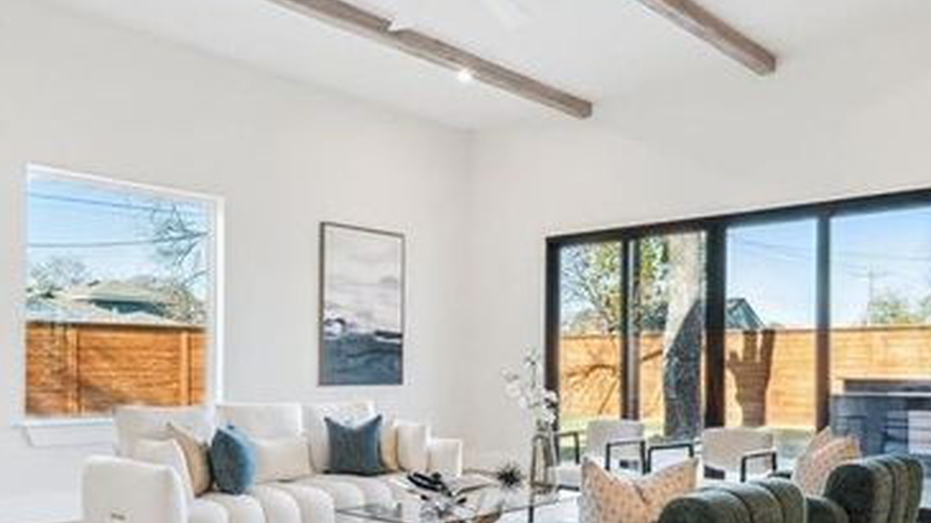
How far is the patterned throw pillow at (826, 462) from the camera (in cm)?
338.7
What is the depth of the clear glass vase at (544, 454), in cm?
457.6
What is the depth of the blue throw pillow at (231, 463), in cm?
464.1
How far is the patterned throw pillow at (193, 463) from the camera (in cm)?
463.1
